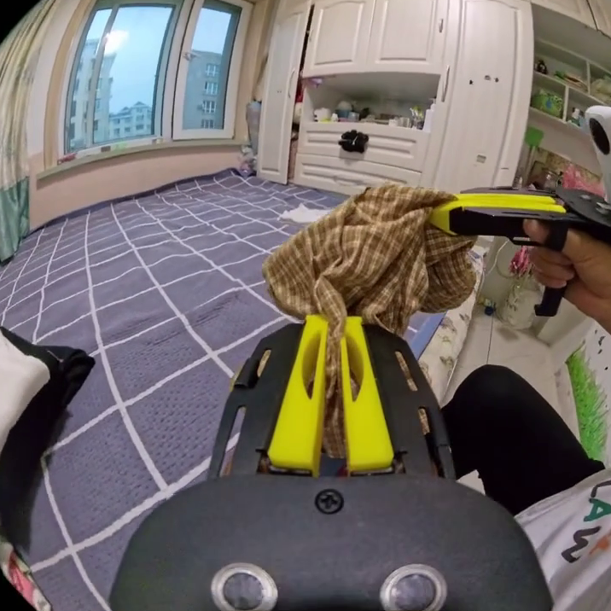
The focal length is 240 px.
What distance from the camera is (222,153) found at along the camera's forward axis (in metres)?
1.735

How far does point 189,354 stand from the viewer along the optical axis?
385 mm

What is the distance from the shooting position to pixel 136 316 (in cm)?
45.0

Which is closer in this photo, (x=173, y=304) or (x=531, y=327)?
(x=173, y=304)

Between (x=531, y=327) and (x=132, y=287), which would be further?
(x=531, y=327)

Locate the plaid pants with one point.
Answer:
[369, 258]

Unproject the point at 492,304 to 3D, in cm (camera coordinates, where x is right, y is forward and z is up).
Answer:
(144.2, 150.1, 2.3)

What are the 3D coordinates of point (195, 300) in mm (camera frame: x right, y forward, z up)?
(-249, 519, 12)

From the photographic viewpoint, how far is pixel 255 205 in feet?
4.198

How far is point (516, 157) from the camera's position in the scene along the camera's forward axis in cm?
71.9

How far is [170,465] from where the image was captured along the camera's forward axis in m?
0.226

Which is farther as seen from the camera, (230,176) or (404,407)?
(230,176)

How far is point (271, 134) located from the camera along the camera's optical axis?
1.587m

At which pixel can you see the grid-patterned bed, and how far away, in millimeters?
(142, 276), 585 millimeters

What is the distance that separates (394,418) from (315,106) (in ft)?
6.619

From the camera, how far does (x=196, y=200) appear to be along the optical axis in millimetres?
1366

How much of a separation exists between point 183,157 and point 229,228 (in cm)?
117.2

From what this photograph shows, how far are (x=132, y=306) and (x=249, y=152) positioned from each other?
76.22 inches

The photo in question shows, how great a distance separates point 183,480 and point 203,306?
357 millimetres
